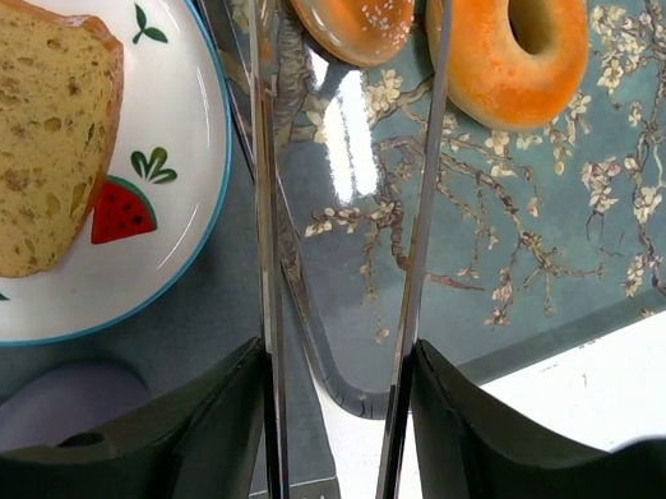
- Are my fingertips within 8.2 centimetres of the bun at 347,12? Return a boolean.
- False
